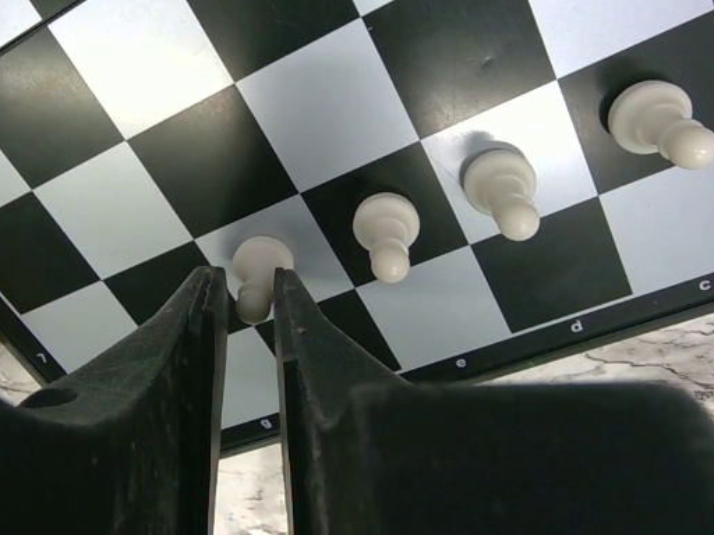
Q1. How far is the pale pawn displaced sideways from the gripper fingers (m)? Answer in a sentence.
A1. The lateral move that lines the hand up with the pale pawn is 0.003 metres right.

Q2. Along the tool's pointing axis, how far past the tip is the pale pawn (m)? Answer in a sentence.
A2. Measured along the approach axis, the fingertips are short of the pale pawn by 0.007 metres.

